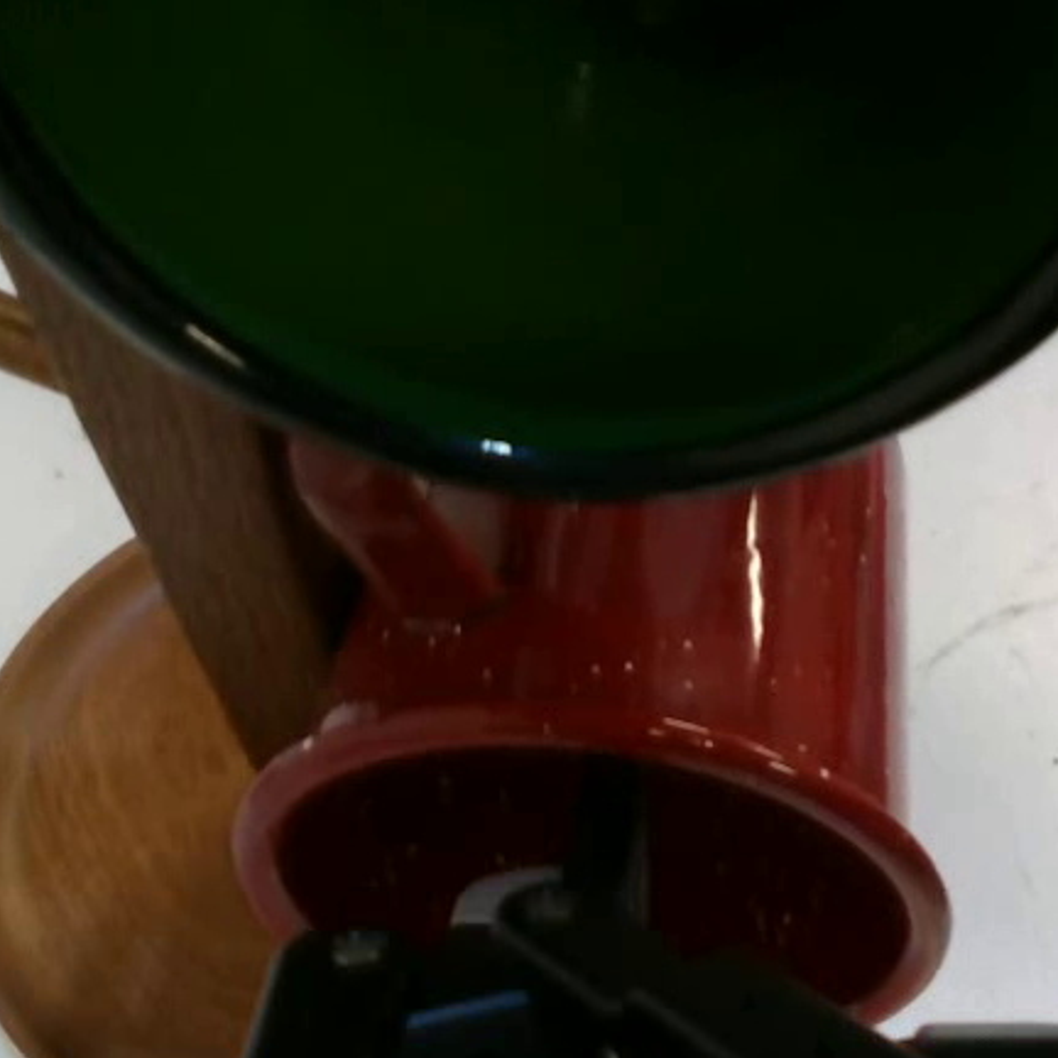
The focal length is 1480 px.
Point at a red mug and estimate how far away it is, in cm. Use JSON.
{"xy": [709, 637], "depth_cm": 18.6}
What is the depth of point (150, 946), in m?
0.276
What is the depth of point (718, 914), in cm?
25.0
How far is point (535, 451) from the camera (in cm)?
12.4
